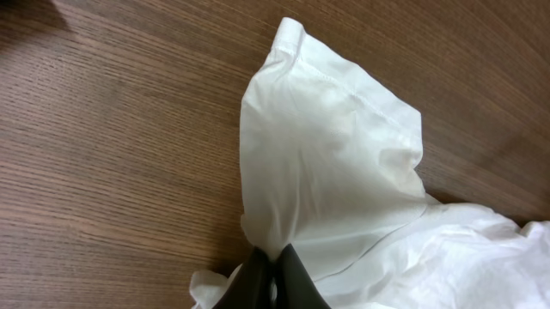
point (49,181) vs point (434,56) closest: point (49,181)
measured distance point (255,106) to point (434,56) (centimeters): 17.0
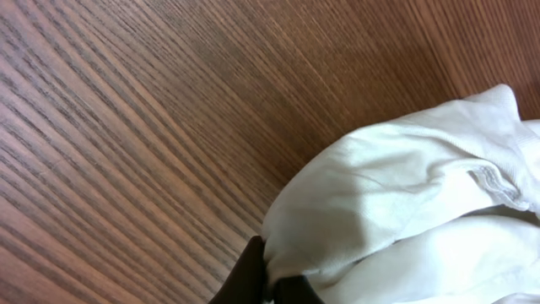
point (398,180) vs point (264,23) closest: point (264,23)
measured distance point (264,23) to point (412,20) (centimeters): 7.7
